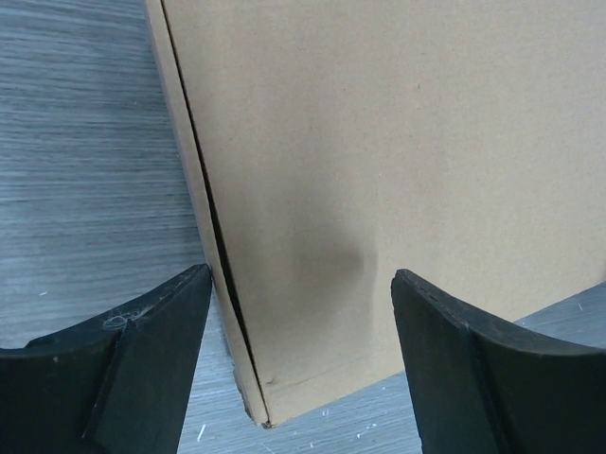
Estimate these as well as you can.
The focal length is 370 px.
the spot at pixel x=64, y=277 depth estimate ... 182 mm.
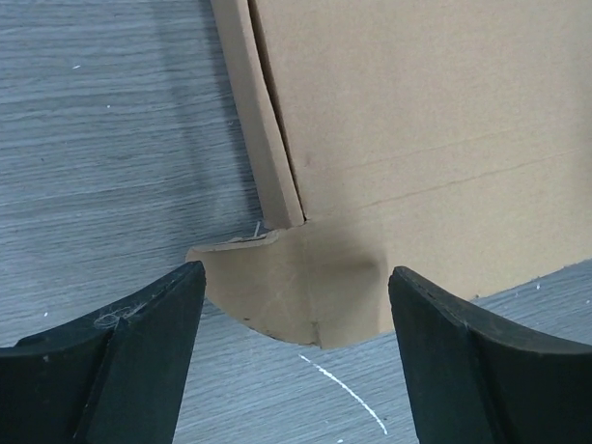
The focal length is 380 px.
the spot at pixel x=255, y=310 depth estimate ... 149 mm.
